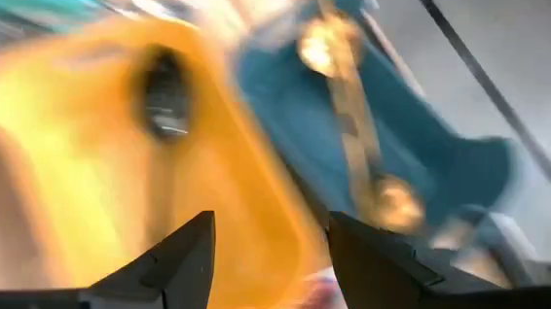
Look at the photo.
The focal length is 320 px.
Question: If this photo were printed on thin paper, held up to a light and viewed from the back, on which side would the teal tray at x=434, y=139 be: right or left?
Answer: Left.

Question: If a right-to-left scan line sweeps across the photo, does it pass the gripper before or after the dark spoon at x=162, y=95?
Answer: Before.

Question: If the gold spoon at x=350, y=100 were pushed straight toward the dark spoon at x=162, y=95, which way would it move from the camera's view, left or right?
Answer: Left.

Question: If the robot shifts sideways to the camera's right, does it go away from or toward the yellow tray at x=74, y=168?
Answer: Away from.

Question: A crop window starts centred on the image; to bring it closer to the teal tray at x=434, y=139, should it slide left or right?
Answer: Right.

